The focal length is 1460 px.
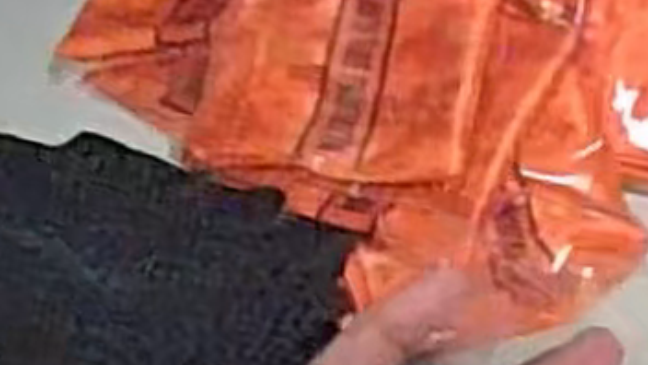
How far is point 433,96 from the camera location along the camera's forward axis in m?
0.618

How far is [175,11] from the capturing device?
28.47 inches

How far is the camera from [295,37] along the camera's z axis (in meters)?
0.651

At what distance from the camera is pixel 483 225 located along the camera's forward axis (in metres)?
0.594

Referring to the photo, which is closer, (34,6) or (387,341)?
(387,341)

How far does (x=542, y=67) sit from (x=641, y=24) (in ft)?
0.156

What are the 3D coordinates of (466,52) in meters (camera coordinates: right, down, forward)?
(0.061, -0.056, 0.623)

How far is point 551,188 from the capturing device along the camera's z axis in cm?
60.3

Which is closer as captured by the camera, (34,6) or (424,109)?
(424,109)

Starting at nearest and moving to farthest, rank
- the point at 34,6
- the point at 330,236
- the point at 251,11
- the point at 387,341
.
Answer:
the point at 387,341 → the point at 330,236 → the point at 251,11 → the point at 34,6

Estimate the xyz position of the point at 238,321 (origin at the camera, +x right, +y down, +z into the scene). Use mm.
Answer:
(-32, 52, 549)

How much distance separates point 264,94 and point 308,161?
0.147ft

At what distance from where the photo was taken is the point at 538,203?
60.1cm

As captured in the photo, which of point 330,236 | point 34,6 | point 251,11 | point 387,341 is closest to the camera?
point 387,341

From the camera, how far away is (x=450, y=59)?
62.8cm

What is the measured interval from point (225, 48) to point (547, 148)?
0.155 meters

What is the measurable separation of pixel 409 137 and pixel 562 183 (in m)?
0.066

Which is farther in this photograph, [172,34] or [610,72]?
[172,34]

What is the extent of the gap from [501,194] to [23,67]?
293 millimetres

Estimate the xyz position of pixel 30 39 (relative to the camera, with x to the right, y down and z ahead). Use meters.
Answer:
(-0.155, -0.075, 0.768)

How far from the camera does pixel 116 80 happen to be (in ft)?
2.285

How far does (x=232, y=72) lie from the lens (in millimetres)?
650

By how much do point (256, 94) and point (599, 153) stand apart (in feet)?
0.489
